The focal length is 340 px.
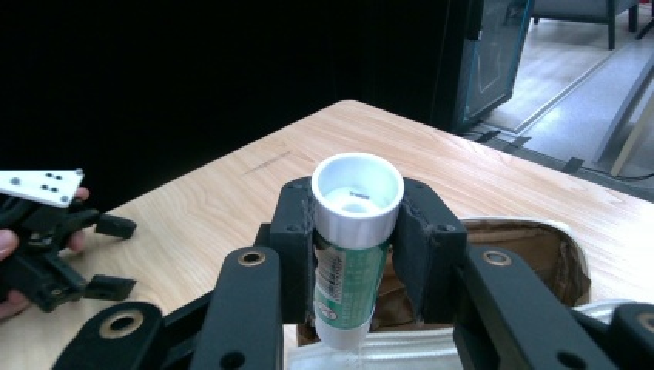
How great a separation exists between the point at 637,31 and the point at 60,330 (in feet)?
12.25

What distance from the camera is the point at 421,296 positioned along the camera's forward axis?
0.08 meters

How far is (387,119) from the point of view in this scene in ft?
1.91

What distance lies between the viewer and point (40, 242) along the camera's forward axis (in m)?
0.30

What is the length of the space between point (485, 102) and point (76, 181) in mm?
1766

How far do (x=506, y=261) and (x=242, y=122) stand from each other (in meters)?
1.17

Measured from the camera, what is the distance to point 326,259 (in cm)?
9.6

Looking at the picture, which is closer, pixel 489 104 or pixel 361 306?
pixel 361 306

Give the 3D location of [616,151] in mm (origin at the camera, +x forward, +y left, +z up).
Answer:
(1365, -1190, 135)

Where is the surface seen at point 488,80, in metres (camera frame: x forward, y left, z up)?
(1.625, -0.789, 0.506)

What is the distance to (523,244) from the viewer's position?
9.21 inches

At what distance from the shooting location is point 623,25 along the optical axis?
2.74 meters

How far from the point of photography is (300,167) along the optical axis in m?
0.49

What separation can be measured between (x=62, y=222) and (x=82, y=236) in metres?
0.03

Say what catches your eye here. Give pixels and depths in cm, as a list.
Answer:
- small tube (350, 255): 9.2 cm

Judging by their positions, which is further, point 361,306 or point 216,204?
point 216,204

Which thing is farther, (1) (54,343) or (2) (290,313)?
(1) (54,343)

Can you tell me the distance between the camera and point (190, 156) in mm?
1072
